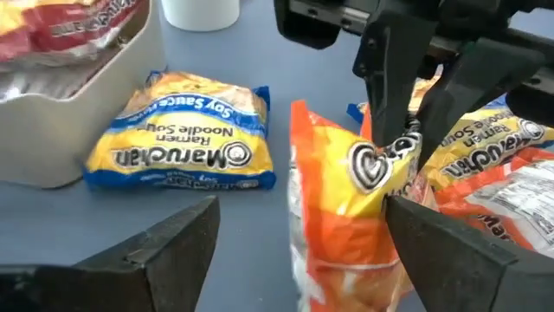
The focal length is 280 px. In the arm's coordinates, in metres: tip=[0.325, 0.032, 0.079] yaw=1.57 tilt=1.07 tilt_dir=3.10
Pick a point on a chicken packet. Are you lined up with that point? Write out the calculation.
Chicken packet: at (349, 272)
Spot straight below the gripper: (305, 207)
Error right in the image ~ 0.019 m
Error up in the image ~ -0.018 m
Image right, in the arm's axes = (cos(yaw), sin(yaw)) = (cos(1.57), sin(1.57)) = (0.001, 1.000)
Image up, in the arm's axes = (-sin(yaw), cos(yaw)) = (-1.000, 0.001)
Move = error right * image right + error up * image up = 0.019 * (0.001, 1.000) + (-0.018) * (-1.000, 0.001) = (0.018, 0.019) m
New position = tip + move = (0.325, 0.032) + (0.018, 0.019) = (0.343, 0.051) m
Length of the move = sqrt(0.018**2 + 0.019**2) = 0.026 m
Lined up (within 0.02 m)? 0.026 >= 0.02, so no
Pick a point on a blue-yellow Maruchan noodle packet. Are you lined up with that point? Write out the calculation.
Blue-yellow Maruchan noodle packet: at (183, 139)
Spot straight below the gripper: (305, 207)
Error right in the image ~ -0.075 m
Error up in the image ~ 0.088 m
Image right, in the arm's axes = (cos(yaw), sin(yaw)) = (cos(1.57), sin(1.57)) = (0.001, 1.000)
Image up, in the arm's axes = (-sin(yaw), cos(yaw)) = (-1.000, 0.001)
Move = error right * image right + error up * image up = -0.075 * (0.001, 1.000) + 0.088 * (-1.000, 0.001) = (-0.088, -0.075) m
New position = tip + move = (0.325, 0.032) + (-0.088, -0.075) = (0.237, -0.043) m
Length of the move = sqrt((-0.088)**2 + (-0.075)**2) = 0.116 m
Lined up (within 0.02 m)? 0.116 >= 0.02, so no
